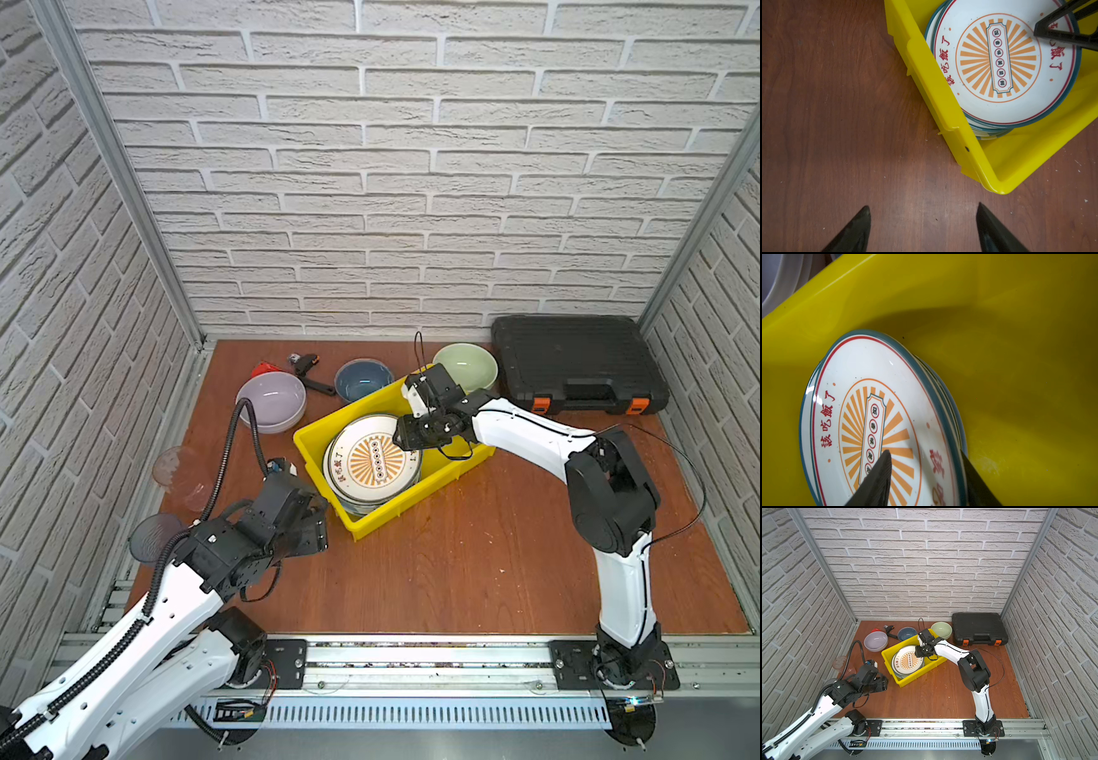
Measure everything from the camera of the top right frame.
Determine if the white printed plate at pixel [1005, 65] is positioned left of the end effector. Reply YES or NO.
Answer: NO
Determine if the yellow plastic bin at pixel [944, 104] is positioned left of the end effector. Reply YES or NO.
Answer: NO
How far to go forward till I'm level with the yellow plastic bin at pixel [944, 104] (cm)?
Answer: 6.8
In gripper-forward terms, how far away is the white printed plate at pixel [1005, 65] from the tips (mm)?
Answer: 160
